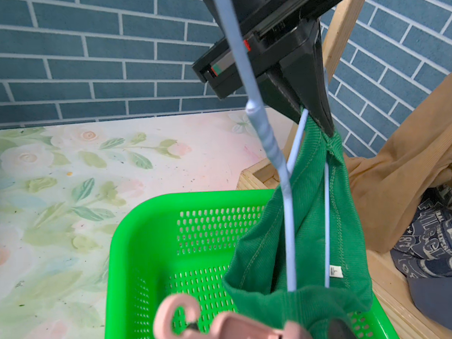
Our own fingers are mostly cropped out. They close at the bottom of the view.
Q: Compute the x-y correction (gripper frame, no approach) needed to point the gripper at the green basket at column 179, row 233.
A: 10.3 cm to the left, 10.6 cm down
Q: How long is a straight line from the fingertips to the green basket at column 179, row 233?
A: 24.7 cm
